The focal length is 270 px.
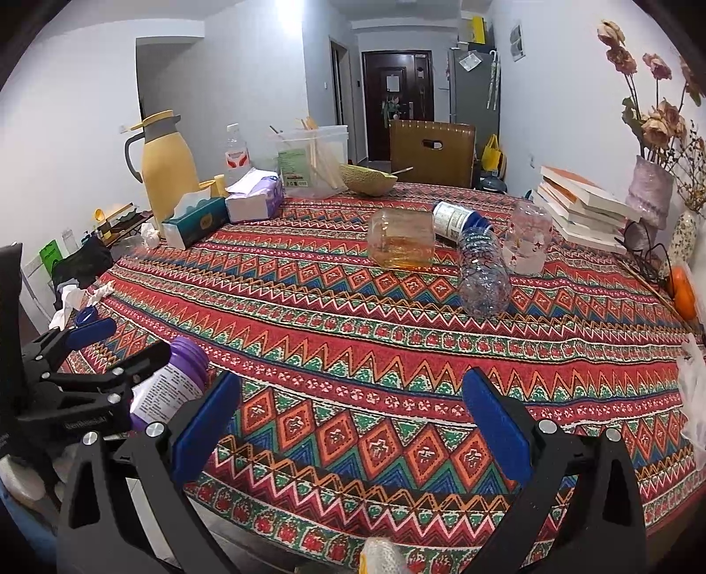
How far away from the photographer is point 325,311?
308 millimetres

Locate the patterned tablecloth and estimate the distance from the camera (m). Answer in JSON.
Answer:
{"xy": [353, 345], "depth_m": 0.266}

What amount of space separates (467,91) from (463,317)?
3.02m

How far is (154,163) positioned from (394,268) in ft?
1.84

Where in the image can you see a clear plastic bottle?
(483,277)

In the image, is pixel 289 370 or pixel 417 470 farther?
pixel 289 370

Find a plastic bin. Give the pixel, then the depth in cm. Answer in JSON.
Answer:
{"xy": [313, 161], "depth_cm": 57.1}

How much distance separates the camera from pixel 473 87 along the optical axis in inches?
80.32

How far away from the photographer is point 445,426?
18.7 cm

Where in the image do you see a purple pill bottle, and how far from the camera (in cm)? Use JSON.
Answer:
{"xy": [170, 388], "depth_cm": 16.7}

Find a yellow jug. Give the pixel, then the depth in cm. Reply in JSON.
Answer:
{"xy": [170, 171], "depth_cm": 46.5}

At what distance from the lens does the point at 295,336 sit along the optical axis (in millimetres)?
280

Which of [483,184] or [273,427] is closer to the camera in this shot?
[273,427]

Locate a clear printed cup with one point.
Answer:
(527, 240)

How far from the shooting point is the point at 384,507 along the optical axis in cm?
14.1

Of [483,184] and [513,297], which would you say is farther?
[483,184]

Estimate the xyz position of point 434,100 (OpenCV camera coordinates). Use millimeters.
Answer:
(1386, -3177, 3524)

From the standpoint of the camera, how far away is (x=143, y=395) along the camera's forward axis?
15.0 cm

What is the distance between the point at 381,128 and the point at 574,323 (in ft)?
15.81

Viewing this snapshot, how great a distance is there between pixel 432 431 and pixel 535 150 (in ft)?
6.51

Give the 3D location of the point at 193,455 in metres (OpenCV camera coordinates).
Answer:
(-0.052, 0.054, 0.067)

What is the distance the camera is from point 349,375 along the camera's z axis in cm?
23.6

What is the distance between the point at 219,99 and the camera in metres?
2.33
